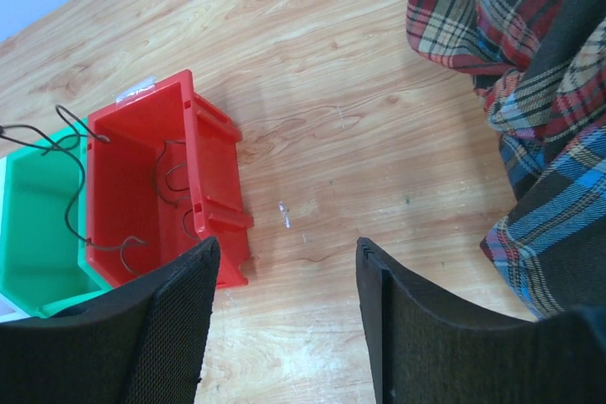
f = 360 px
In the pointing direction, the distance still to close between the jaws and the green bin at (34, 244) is 12 cm.
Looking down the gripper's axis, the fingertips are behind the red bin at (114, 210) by 12 cm.
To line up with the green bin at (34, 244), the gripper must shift left.
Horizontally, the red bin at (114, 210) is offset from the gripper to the left.
